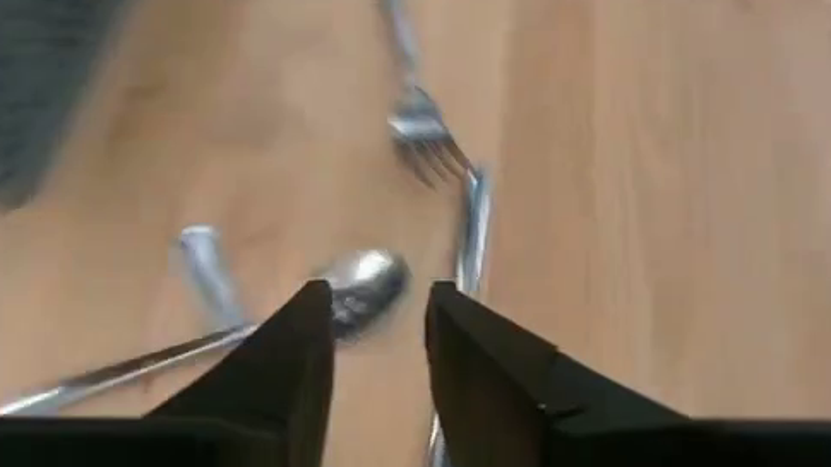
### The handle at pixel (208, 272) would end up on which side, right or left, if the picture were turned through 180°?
right

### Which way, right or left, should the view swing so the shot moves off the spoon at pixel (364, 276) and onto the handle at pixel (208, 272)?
left

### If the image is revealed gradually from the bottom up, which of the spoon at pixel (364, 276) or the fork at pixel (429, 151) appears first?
the spoon

